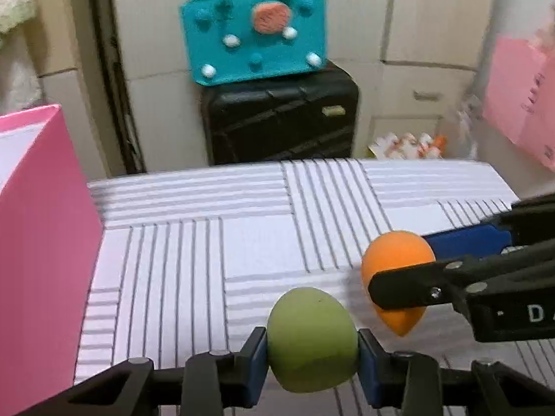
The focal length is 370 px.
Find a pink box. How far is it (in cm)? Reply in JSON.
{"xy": [4, 352], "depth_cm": 11.2}
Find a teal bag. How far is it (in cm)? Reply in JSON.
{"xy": [256, 29], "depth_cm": 61.3}
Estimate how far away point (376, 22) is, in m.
0.823
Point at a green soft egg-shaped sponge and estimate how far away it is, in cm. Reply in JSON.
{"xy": [311, 335], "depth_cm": 13.4}
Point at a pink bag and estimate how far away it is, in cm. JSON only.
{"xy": [535, 96], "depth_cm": 68.9}
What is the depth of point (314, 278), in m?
0.236
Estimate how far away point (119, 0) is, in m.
0.622
